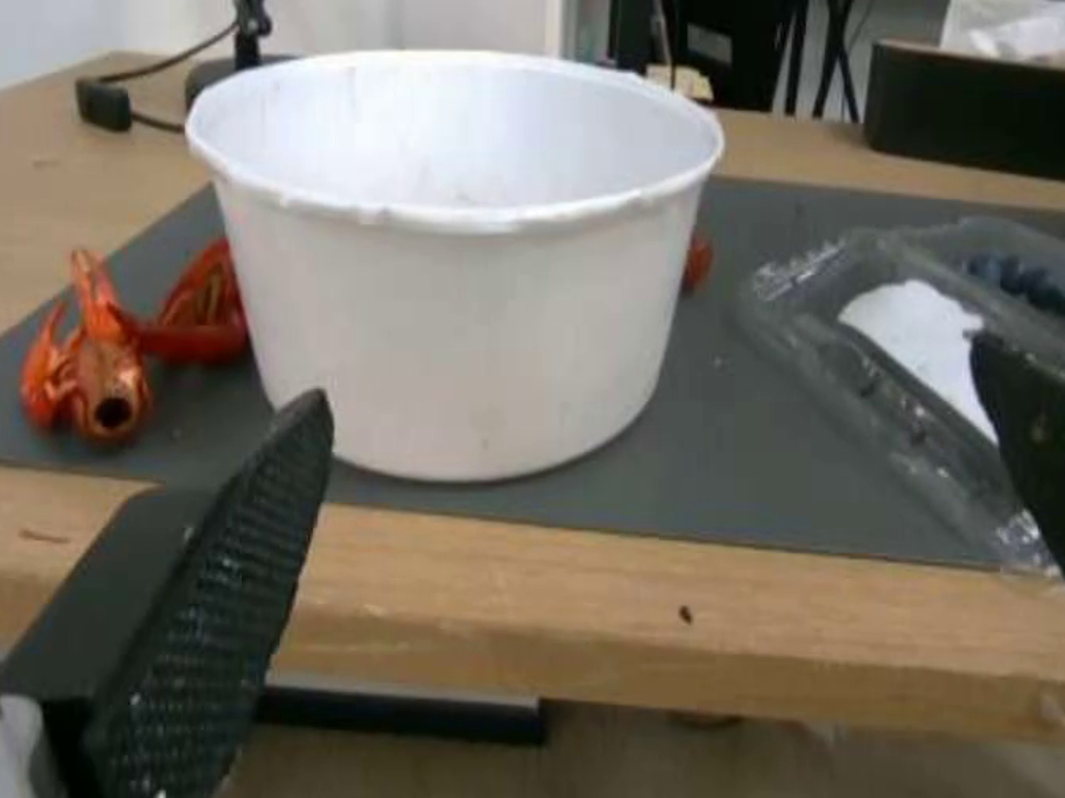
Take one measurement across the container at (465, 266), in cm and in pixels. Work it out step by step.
Real size ≈ 16.8 cm
Edge pixels: (236, 266), (681, 266)
Apparent size = 681 - 236 = 445 px
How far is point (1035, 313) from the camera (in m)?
0.435
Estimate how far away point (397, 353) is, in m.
0.264
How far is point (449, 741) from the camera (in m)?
1.138
